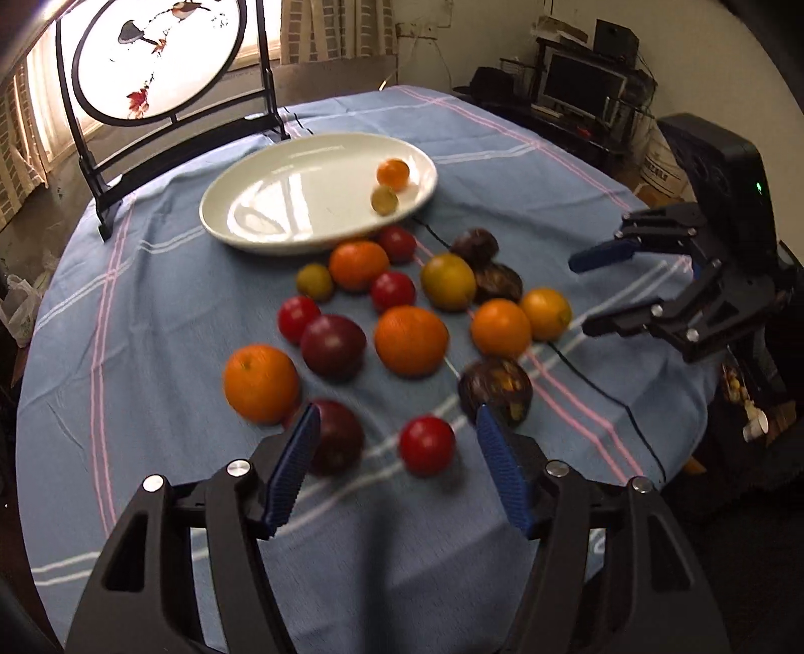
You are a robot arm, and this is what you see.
With one ping from a sonar on the camera, would it pick up the echo off the small yellow-green fruit at (385, 200) before the one off the red fruit at (427, 445)? Answer: no
Suppose you skip the red fruit at (427, 445) except when it is nearer the camera than the small yellow-green fruit at (385, 200). Do you skip the red fruit at (427, 445)? Answer: no
